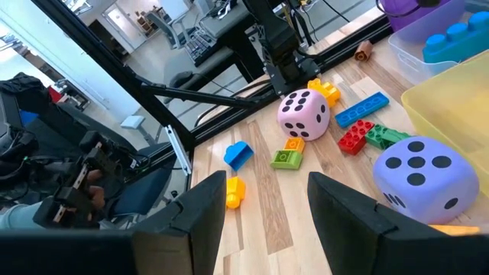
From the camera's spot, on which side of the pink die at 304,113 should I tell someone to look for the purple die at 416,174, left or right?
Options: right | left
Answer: right
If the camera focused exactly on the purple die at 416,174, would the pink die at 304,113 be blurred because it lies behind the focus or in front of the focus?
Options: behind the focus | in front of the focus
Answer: behind the focus
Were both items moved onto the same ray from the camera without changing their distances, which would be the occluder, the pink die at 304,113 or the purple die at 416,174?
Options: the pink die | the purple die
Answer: the purple die
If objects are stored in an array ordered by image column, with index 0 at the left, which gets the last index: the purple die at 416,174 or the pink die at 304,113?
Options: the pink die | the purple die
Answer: the purple die
